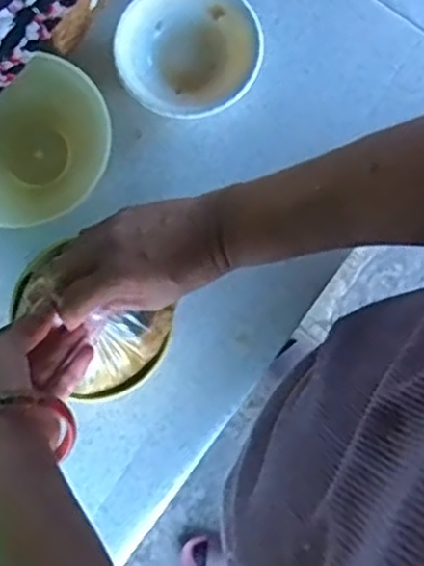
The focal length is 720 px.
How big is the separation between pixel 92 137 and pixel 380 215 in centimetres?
26.8

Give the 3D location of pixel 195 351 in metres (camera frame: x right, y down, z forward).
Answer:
(-0.013, 0.053, 0.580)

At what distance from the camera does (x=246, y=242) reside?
1.459ft

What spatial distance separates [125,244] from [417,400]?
224mm

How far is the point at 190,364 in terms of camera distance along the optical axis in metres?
0.58

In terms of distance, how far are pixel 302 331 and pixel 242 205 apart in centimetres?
86.1

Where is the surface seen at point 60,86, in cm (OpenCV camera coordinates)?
(-11.8, -15.3, 54.8)

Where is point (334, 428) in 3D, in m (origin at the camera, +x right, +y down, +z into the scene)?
(0.051, 0.060, 0.310)

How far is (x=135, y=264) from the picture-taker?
0.43 meters

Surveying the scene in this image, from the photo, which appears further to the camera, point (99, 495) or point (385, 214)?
point (99, 495)

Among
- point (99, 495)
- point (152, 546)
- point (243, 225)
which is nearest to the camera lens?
point (243, 225)

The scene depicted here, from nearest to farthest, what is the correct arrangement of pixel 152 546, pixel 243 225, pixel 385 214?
pixel 385 214 → pixel 243 225 → pixel 152 546

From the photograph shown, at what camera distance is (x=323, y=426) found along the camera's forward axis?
0.32 meters

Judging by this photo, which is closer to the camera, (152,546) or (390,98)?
(390,98)

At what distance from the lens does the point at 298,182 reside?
42.1 centimetres

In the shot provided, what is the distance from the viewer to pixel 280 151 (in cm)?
58.9

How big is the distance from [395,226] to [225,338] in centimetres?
21.7

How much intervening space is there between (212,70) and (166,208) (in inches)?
7.23

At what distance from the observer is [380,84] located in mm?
589

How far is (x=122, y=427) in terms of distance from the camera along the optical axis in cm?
57.5

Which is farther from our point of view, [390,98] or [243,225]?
[390,98]

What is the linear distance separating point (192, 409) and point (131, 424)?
0.05 m

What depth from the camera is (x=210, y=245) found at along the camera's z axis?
17.74 inches
